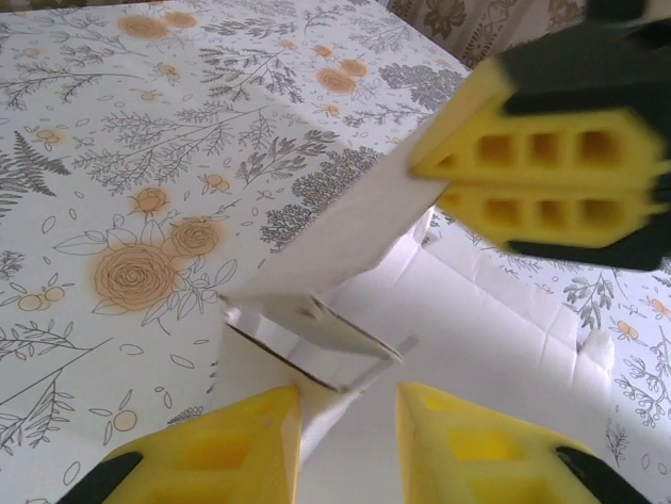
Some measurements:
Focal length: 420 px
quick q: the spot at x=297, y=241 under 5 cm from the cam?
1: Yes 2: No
2
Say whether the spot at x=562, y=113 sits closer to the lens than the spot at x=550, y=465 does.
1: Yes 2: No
2
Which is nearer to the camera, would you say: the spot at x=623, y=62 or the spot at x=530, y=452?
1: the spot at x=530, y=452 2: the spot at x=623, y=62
1
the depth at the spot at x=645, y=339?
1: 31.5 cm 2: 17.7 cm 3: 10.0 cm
1
